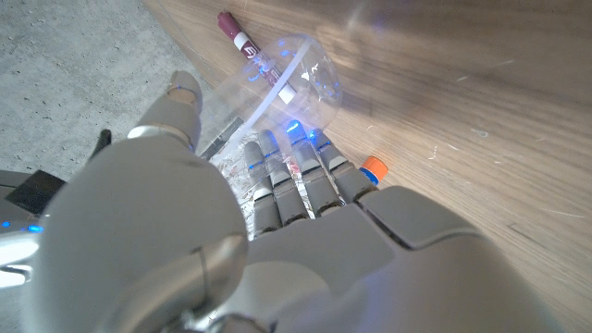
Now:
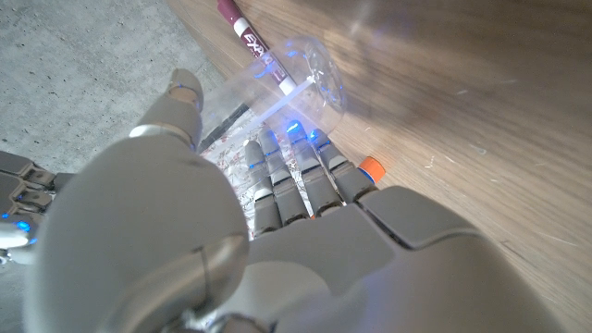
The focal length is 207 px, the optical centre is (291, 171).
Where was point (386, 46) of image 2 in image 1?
[386, 43]
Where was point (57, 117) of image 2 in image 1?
[51, 142]
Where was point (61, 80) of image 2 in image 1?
[56, 105]
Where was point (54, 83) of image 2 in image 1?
[49, 108]
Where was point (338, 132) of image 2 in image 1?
[337, 135]
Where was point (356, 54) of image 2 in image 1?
[357, 54]
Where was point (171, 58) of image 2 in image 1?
[166, 79]
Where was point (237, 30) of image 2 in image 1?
[237, 44]
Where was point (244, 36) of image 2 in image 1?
[244, 49]
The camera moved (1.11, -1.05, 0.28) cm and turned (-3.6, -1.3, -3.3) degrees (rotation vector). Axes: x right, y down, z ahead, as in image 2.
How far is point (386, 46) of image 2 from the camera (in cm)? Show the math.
Match in image 1: (386, 43)
Lens distortion: small, but non-square pixels can throw off triangulation
Depth ≈ 11.5 cm
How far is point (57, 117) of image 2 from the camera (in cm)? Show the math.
Match in image 1: (51, 142)
Lens distortion: small
Corrected for the turn = (51, 142) rotated by (3.6, 1.3, 3.3) degrees = (61, 116)
Disparity in x = 61 − 57 = 4 px, too small to triangulate
Depth ≈ 63.0 cm
